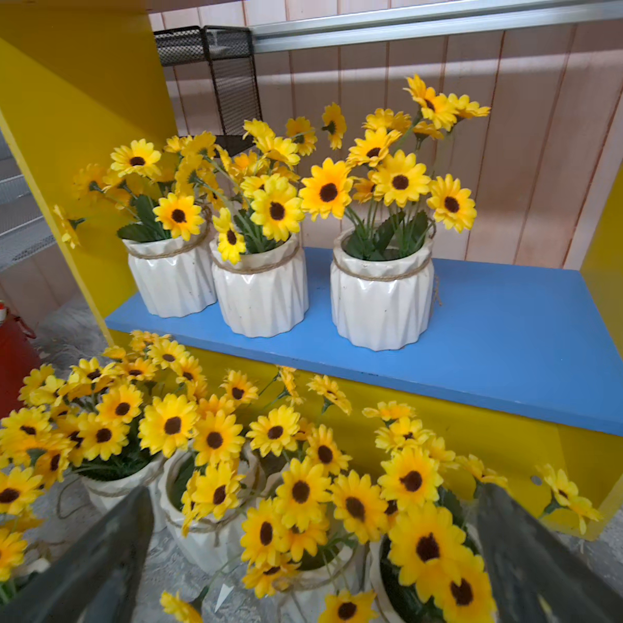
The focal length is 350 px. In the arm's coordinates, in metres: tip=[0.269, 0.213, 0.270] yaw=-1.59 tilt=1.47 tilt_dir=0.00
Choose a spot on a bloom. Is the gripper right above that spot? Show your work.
Bloom: pixel (325, 193)
Going straight down, the gripper lands: below the image
Gap right in the image ~ 0.005 m
Gap up in the image ~ 0.172 m
Image right, in the arm's axes = (cos(yaw), sin(yaw)) = (cos(-1.59), sin(-1.59)) = (-0.019, -1.000)
Image up, in the arm's axes = (-sin(yaw), cos(yaw)) = (1.000, -0.019)
Move = gap right * image right + gap up * image up = 0.005 * (-0.019, -1.000) + 0.172 * (1.000, -0.019) = (0.172, -0.008) m
Goal = tip + move = (0.269, 0.213) + (0.172, -0.008) = (0.441, 0.205) m
Length of the move = sqrt(0.172**2 + (-0.008)**2) = 0.172 m
Lined up (within 0.02 m)? 0.172 >= 0.02, so no
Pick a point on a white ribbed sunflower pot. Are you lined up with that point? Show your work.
White ribbed sunflower pot: pixel (262, 293)
Going straight down, the gripper lands: below the image
Gap right in the image ~ -0.060 m
Gap up in the image ~ 0.220 m
Image right, in the arm's axes = (cos(yaw), sin(yaw)) = (cos(-1.59), sin(-1.59)) = (-0.019, -1.000)
Image up, in the arm's axes = (-sin(yaw), cos(yaw)) = (1.000, -0.019)
Move = gap right * image right + gap up * image up = -0.060 * (-0.019, -1.000) + 0.220 * (1.000, -0.019) = (0.221, 0.056) m
Goal = tip + move = (0.269, 0.213) + (0.221, 0.056) = (0.490, 0.269) m
Length of the move = sqrt(0.221**2 + 0.056**2) = 0.228 m
Lined up (within 0.02 m)? 0.228 >= 0.02, so no
